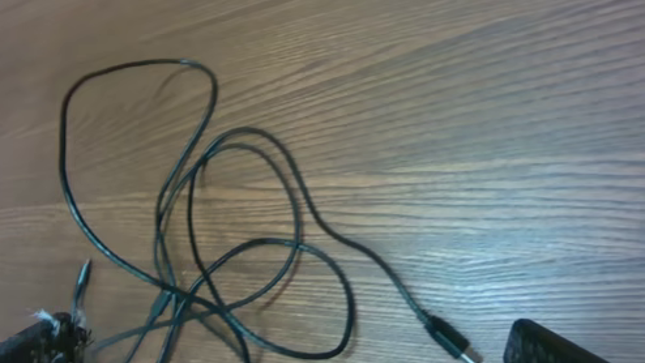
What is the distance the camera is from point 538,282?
11.18 inches

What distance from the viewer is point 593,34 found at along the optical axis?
1.046 feet

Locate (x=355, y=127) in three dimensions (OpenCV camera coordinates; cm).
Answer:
(2.8, -4.7, 37.2)

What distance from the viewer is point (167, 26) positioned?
1.709 feet

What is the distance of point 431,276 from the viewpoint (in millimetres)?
311

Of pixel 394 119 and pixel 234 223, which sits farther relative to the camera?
pixel 234 223

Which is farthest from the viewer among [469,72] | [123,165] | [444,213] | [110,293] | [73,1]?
[73,1]

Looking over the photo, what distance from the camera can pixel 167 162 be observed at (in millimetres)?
450

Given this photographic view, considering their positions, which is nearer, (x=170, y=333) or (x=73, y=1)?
(x=170, y=333)

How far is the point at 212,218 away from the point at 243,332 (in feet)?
0.37

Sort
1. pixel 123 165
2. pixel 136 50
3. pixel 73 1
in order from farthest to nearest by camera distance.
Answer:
pixel 73 1, pixel 136 50, pixel 123 165

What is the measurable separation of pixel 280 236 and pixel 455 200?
14.8cm

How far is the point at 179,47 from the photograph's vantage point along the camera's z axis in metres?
0.50

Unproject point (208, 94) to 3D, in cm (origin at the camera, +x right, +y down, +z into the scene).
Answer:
(-12.5, -9.5, 45.6)

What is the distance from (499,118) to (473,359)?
0.17m

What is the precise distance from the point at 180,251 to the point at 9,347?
0.35 m

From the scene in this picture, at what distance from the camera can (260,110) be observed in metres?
0.42

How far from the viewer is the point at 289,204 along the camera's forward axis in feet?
1.23

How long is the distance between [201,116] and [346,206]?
200mm

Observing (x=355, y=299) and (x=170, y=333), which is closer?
(x=355, y=299)

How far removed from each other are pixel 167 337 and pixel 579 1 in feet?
1.44

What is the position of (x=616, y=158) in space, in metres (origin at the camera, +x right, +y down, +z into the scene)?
(0.195, -0.015, 0.288)

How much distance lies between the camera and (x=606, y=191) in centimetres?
28.5
